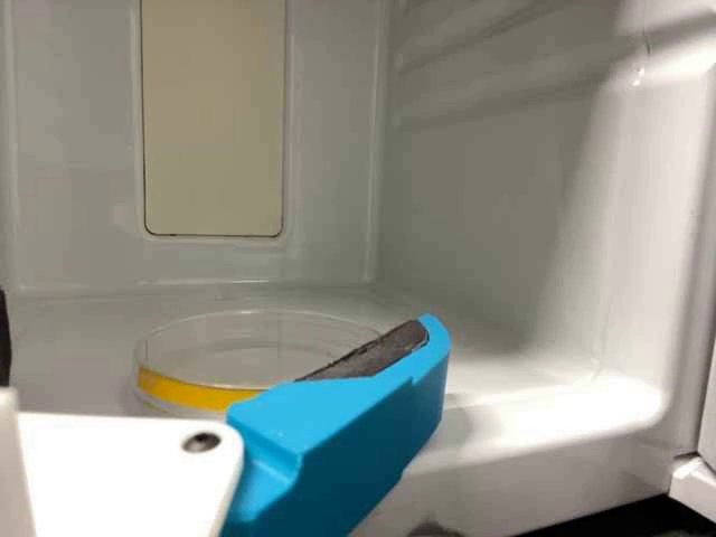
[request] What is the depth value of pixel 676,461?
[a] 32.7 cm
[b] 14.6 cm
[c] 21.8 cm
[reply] [b] 14.6 cm
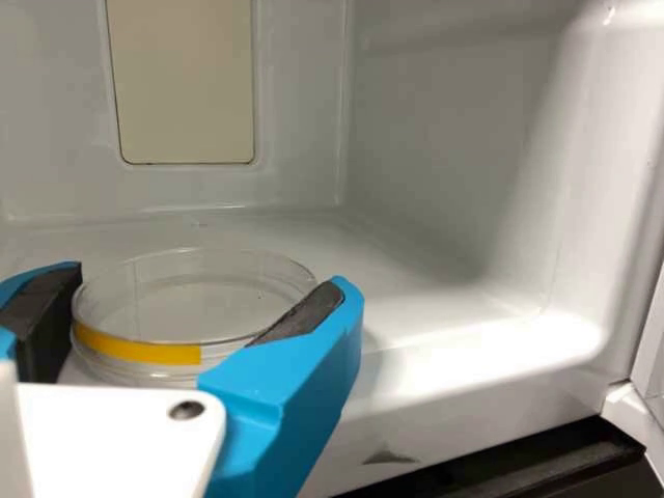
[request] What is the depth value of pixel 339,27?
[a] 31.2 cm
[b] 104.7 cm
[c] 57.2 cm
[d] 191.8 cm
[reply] [a] 31.2 cm
